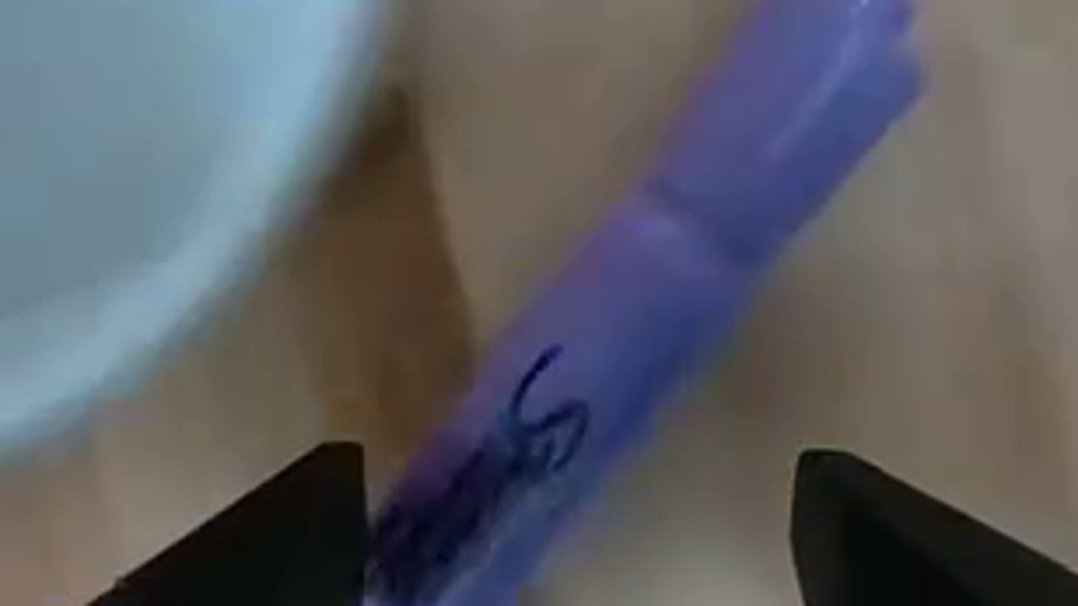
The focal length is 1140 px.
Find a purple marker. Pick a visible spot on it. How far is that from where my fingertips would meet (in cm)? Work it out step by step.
Where the fingertips would meet: pixel (602, 511), depth ≈ 11.0 cm
Purple marker: pixel (806, 92), depth ≈ 11.1 cm
Ahead = object depth - fingertip depth = 11.1 - 11.0 = 0.1 cm
Right of the fingertips ≈ 2.0 cm
Down from the fingertips ≈ -4.1 cm
Straight-line distance = sqrt(ahead^2 + right^2 + down^2) = sqrt(0.1^2 + 2.0^2 + (-4.1)^2) = 4.6 cm
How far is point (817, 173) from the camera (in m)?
0.112
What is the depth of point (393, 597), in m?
0.115
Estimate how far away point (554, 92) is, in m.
0.120
